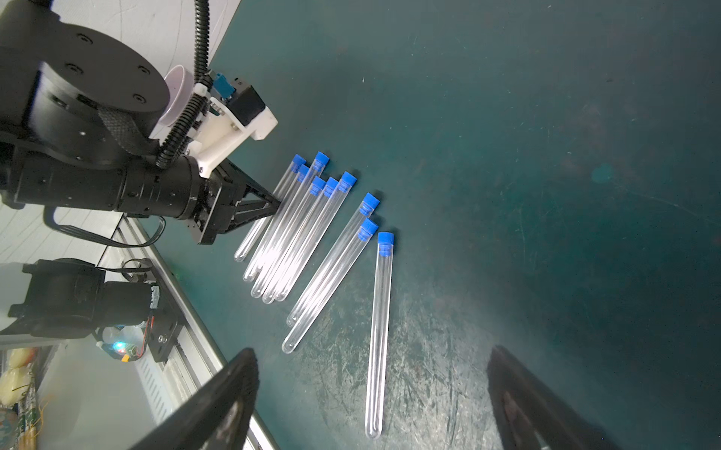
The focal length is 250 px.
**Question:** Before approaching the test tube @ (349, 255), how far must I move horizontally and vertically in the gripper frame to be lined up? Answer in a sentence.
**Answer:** It's 2 cm to the left and 6 cm down in the gripper's frame.

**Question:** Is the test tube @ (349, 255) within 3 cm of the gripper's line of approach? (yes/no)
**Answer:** No

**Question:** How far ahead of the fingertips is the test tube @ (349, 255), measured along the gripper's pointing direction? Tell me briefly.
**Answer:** About 16 cm, forward only.

